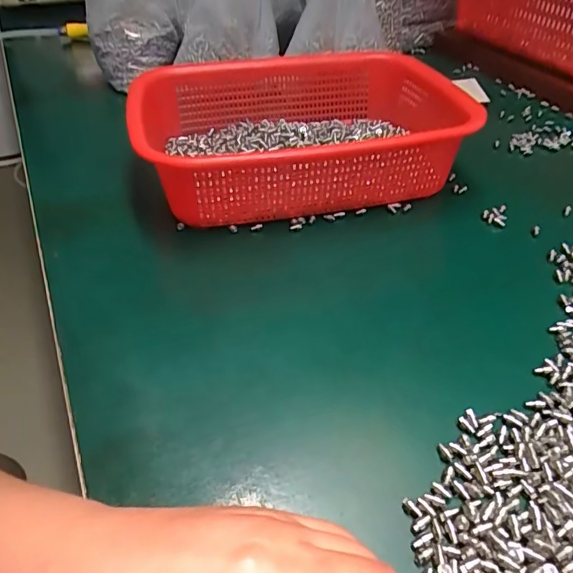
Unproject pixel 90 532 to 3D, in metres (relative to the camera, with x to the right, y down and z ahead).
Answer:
(-0.070, 0.087, 0.169)

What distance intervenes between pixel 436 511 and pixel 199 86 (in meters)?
0.429

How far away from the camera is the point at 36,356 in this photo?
77.41 inches

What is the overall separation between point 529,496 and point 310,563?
0.424 ft

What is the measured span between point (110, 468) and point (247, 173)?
215 mm

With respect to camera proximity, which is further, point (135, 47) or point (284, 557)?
point (135, 47)

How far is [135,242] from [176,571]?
0.277 meters

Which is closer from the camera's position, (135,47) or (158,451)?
(158,451)

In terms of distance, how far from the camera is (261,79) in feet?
1.600

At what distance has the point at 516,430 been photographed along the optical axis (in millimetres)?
250

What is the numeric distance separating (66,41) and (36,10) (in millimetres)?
233

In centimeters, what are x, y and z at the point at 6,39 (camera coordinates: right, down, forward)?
(-51.1, -45.0, 86.9)

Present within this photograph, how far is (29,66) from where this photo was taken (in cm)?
91.6

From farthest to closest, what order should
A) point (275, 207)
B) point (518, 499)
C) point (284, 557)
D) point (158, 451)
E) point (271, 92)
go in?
point (271, 92)
point (275, 207)
point (158, 451)
point (518, 499)
point (284, 557)

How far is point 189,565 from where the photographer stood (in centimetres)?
14.9

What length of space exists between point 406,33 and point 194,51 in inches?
12.73

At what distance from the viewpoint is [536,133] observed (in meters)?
0.515

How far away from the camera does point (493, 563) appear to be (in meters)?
0.202

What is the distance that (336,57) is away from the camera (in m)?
0.497

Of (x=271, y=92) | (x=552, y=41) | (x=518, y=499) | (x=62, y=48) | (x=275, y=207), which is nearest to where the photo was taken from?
(x=518, y=499)

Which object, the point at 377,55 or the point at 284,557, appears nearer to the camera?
the point at 284,557

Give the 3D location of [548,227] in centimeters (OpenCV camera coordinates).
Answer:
(21.5, -4.9, 38.8)

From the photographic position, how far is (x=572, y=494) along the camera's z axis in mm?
222
